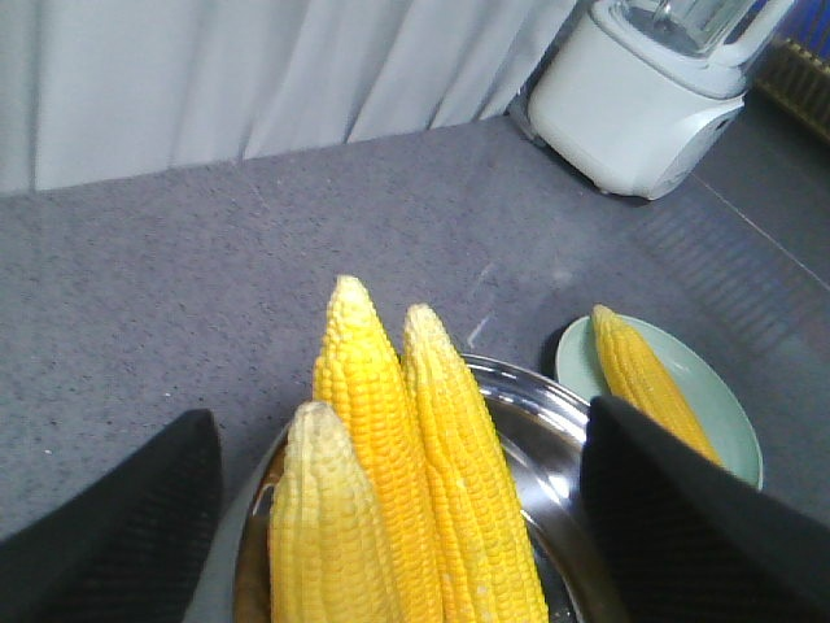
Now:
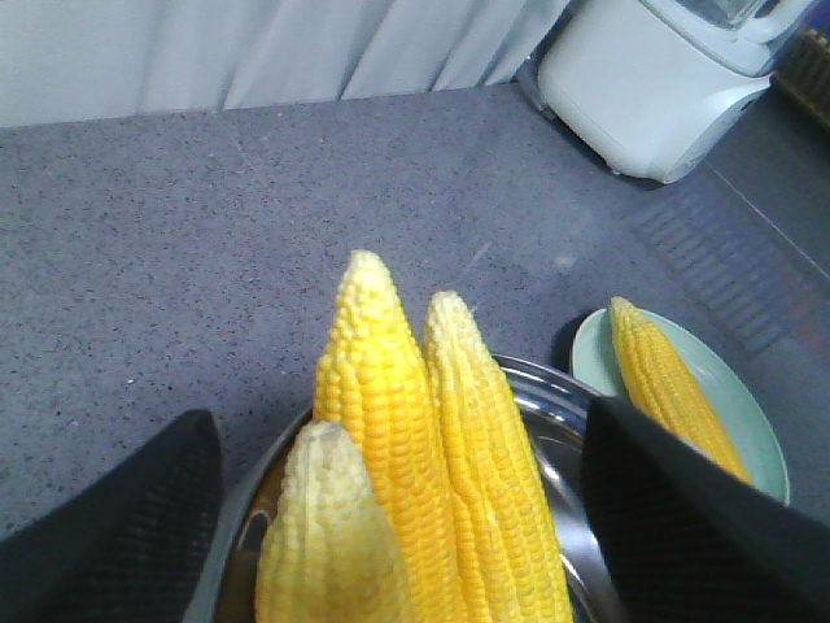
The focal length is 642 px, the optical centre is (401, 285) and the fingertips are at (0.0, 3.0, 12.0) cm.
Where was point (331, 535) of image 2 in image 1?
[321, 483]
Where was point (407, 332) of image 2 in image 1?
[383, 336]
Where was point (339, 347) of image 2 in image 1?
[329, 349]
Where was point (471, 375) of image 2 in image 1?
[440, 370]
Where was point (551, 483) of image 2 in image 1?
[514, 456]
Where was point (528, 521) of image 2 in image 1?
[491, 485]
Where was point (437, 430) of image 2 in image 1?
[411, 413]
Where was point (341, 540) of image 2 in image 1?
[328, 486]
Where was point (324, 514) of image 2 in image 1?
[315, 468]
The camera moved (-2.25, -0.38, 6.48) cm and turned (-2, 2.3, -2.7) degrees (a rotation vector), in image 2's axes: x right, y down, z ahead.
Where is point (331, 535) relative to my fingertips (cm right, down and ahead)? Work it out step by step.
Same point in image 1: (321, 483)
Lens distortion: small
With the camera's turn undone = (321, 483) rotated by (2, -2.3, 2.7) degrees = (287, 455)
Parallax in y = 455 - 535 = -80 px
Pixels from centre = 455 - 285 = 170 px
Depth = (focal length * move down - pixels from centre * move ahead) / parallax = (642 * (-0.38) - 170 * 6.48) / (-80) = (-243.96 - 1101.6) / (-80) = -1345.56 / (-80) = 16.8 cm
Right of the camera = (x - centre x) * depth / focal length = (331 - 401) * 16.8 / 642 = -1.8 cm
Down from the camera = (y - centre y) * depth / focal length = (535 - 285) * 16.8 / 642 = 6.5 cm
From the fingertips = (right, down, depth) - fingertips = (-1.8, 6.5, 16.8) - (0.0, 3.0, 12.0) = (-1.8, 3.5, 4.8) cm
Between the fingers? no
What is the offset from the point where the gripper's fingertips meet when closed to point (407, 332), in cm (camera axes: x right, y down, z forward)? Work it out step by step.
Same point in image 1: (383, 336)
Lens distortion: small
With the camera's turn undone = (383, 336) rotated by (2, -2.3, 2.7) degrees = (355, 312)
Parallax in x = 355 - 407 = -52 px
Pixels from centre = 355 - 401 = -46 px
Depth = (focal length * move right - pixels from centre * move ahead) / parallax = (642 * (-2.25) - (-46) * 6.48) / (-52) = (-1444.5 - (-298.08)) / (-52) = -1146.42 / (-52) = 22.0 cm
Right of the camera = (x - centre x) * depth / focal length = (407 - 401) * 22.0 / 642 = 0.2 cm
Down from the camera = (y - centre y) * depth / focal length = (332 - 285) * 22.0 / 642 = 1.6 cm
From the fingertips = (right, down, depth) - fingertips = (0.2, 1.6, 22.0) - (0.0, 3.0, 12.0) = (0.2, -1.4, 10.0) cm
Between the fingers? no
